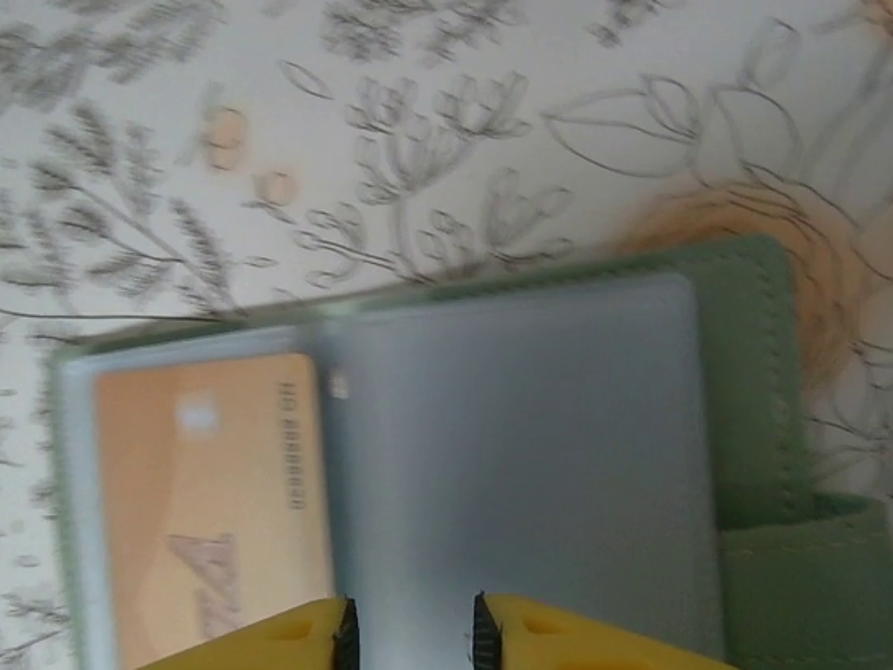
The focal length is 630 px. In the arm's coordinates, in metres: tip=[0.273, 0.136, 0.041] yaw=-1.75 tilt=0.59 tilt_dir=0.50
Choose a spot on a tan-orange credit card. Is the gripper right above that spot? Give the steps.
Tan-orange credit card: at (208, 443)
Going straight down, the gripper lands at: (458, 588)
Error right in the picture: about -0.051 m
Error up in the picture: about 0.025 m
Picture right, in the arm's axes = (cos(yaw), sin(yaw)) = (cos(-1.75), sin(-1.75)) = (-0.178, -0.984)
Picture up, in the arm's axes = (-sin(yaw), cos(yaw)) = (0.984, -0.178)
Move = error right * picture right + error up * picture up = -0.051 * (-0.178, -0.984) + 0.025 * (0.984, -0.178) = (0.034, 0.046) m
New position = tip + move = (0.273, 0.136) + (0.034, 0.046) = (0.307, 0.182) m
Length of the move = sqrt(0.034^2 + 0.046^2) = 0.057 m
Lined up (within 0.02 m)? 0.057 >= 0.02, so no
